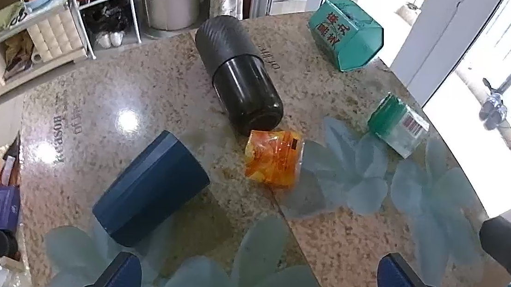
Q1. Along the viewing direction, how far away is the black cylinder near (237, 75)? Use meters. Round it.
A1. 0.32

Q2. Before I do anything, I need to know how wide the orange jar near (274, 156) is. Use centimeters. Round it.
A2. 6

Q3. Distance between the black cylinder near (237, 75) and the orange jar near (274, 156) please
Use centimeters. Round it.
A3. 11

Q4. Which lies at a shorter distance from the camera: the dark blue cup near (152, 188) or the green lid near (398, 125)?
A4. dark blue cup

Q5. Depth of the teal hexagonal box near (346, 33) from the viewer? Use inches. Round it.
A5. 15

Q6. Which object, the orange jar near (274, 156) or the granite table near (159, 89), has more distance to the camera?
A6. granite table

